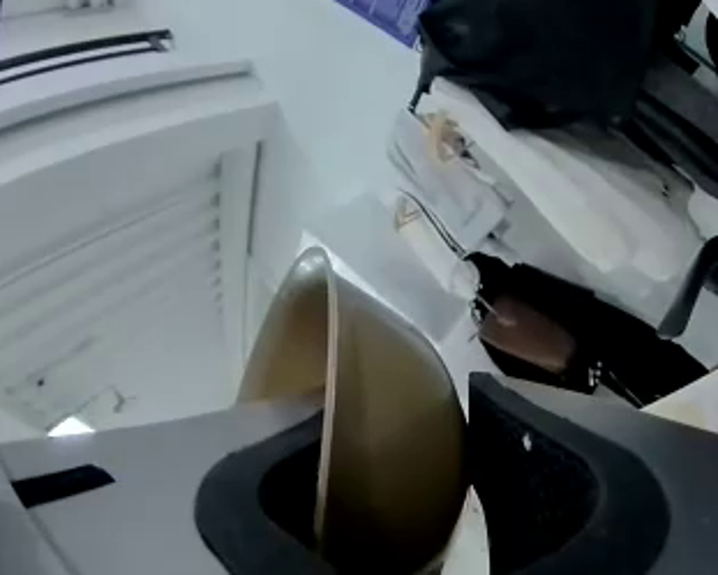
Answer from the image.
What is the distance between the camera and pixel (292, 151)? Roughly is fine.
~167 cm.
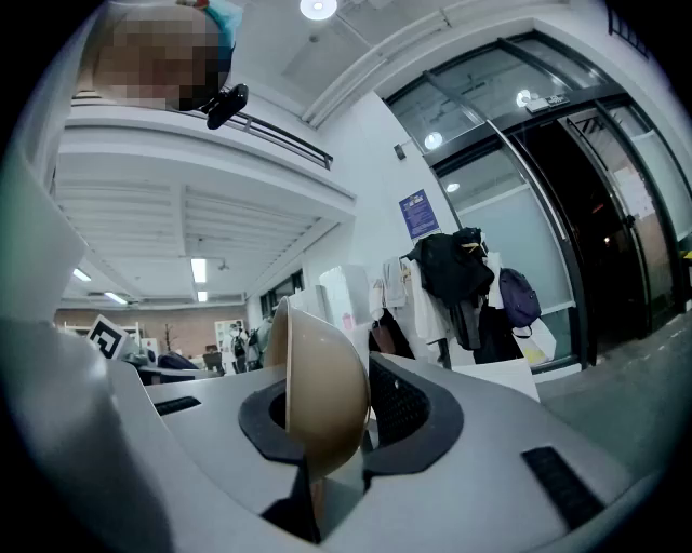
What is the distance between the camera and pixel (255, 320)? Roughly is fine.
~464 cm.
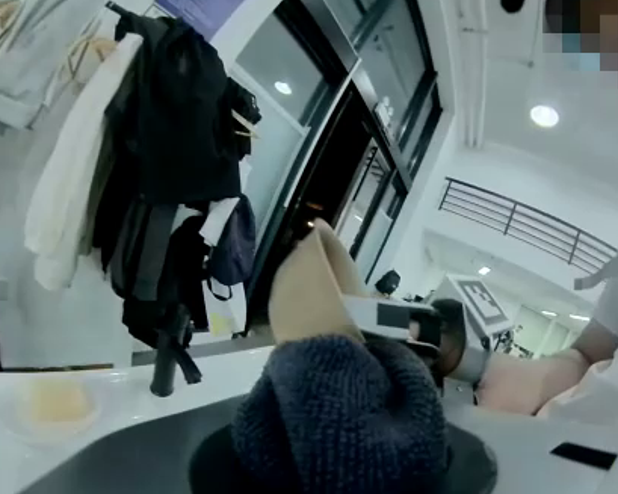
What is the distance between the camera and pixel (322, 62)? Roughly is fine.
~165 cm.
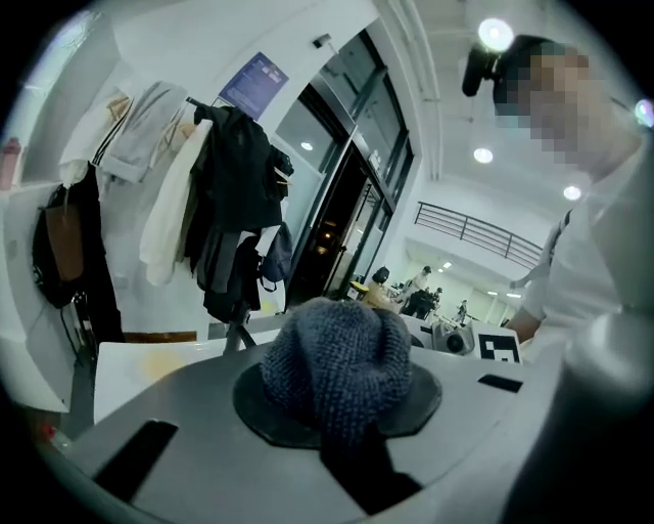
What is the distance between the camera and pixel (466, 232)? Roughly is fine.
~359 cm.
